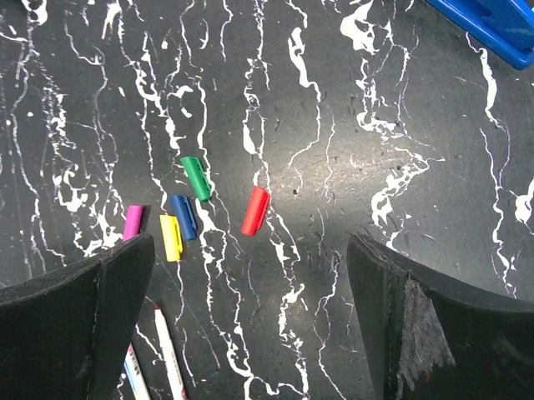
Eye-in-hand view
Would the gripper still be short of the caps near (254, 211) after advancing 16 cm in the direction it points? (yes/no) No.
